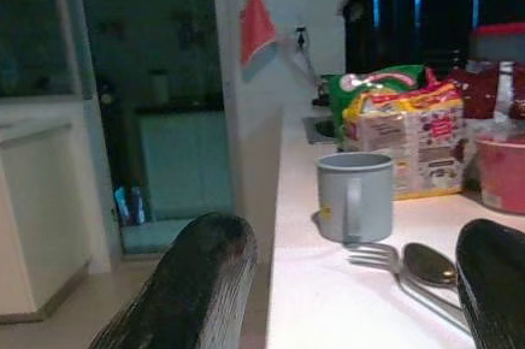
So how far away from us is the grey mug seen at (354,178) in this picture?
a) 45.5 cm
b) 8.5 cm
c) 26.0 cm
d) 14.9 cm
a)
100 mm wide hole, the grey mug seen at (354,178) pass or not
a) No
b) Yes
b)
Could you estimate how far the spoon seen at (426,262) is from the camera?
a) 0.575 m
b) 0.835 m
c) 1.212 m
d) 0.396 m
d)
